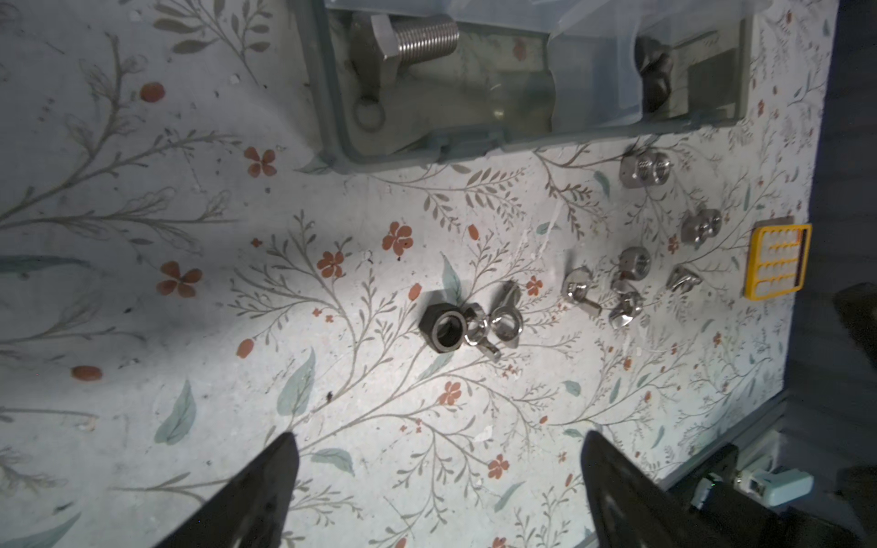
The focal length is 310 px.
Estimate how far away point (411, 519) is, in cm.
19.0
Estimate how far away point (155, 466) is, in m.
0.126
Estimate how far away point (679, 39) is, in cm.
23.7
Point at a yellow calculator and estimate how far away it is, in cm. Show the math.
Position in the image: (781, 242)
Edge pixels: (773, 296), (782, 225)
Apparent span = √((782 − 773)² + (296 − 225)²) = 72 px
Actual span ≈ 8.7 cm
Depth = focal length × actual span ÷ apparent span = 310 × 8.7 ÷ 72 = 37.5 cm
